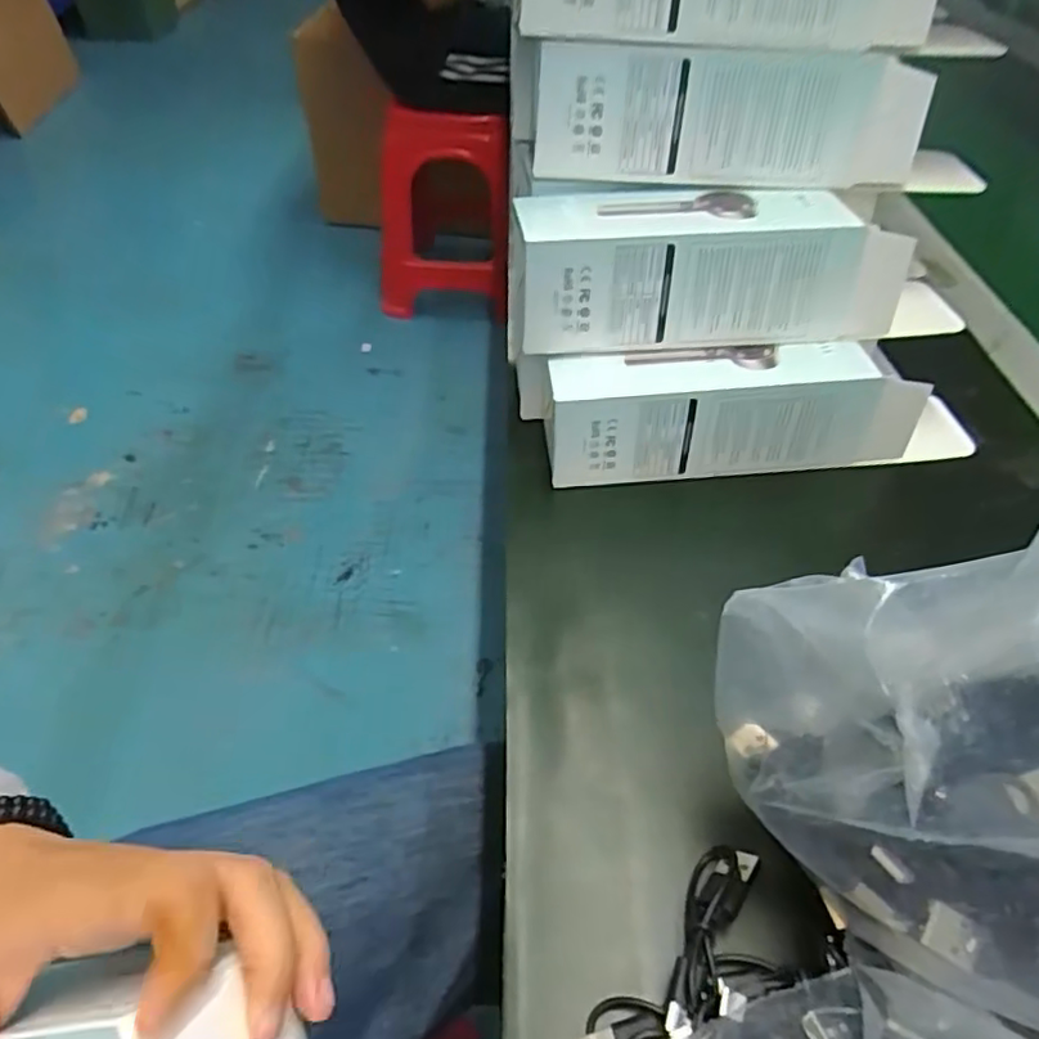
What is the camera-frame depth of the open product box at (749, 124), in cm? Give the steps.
Edge pixels: (513, 109), (923, 124)
Physical size across the view ≈ 20.9 cm
Size in the image = √((923 - 513)² + (124 - 109)²) = 410 px
Focal length ≈ 720 px
Depth = focal length × physical size / size in the image = 720 × 20.9 / 410 = 36.7 cm
